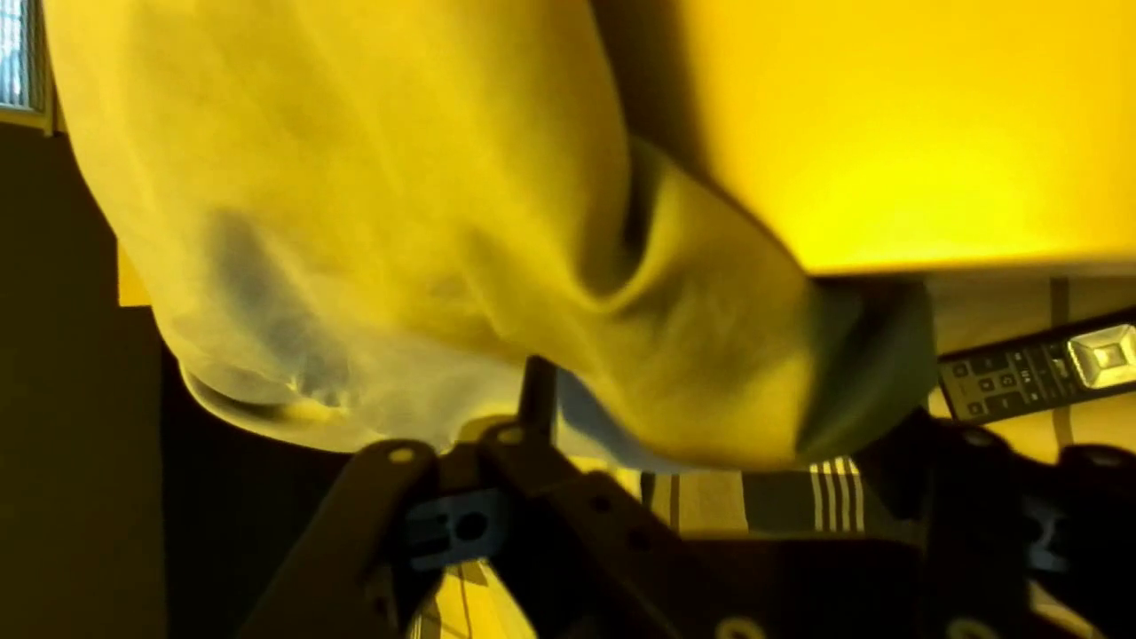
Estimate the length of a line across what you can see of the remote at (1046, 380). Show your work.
Actual size ≈ 4.7 cm
Edges: (1035, 335), (1053, 408)
Size in pixels = √((1053 − 1035)² + (408 − 335)²) = 75 px
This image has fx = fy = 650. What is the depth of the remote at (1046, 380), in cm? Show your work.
Distance from the camera = focal length × actual size / size in pixels = 650 × 4.7 / 75 = 40.7 cm
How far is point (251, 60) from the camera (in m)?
0.128
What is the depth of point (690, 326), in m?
0.101
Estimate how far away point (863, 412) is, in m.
0.106
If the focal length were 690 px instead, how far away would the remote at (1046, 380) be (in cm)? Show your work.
Distance from the camera = focal length × actual size / size in pixels = 690 × 4.7 / 75 = 43.2 cm
